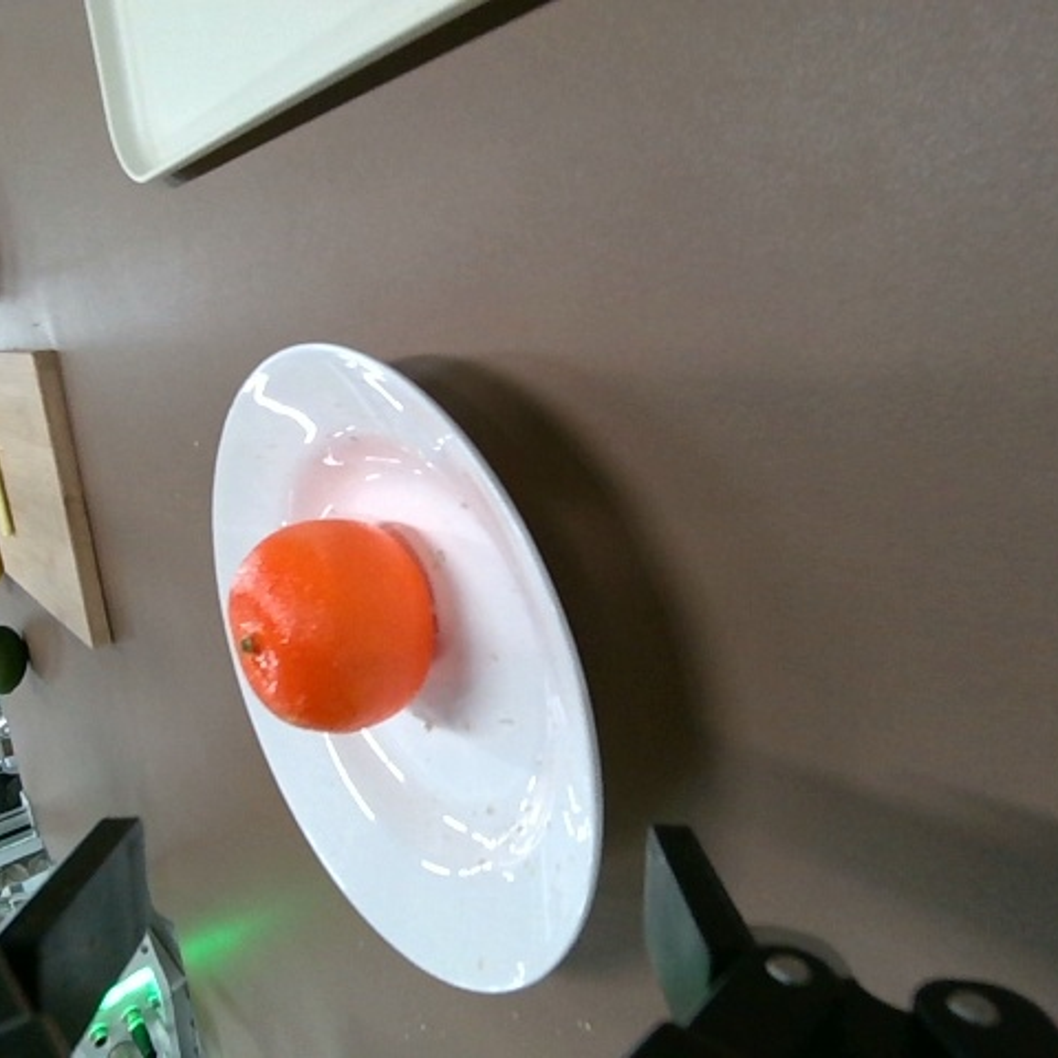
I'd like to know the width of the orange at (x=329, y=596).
68 millimetres, roughly.
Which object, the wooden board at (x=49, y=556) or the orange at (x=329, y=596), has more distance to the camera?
Farther: the wooden board
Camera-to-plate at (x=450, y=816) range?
Somewhere near 319 millimetres.
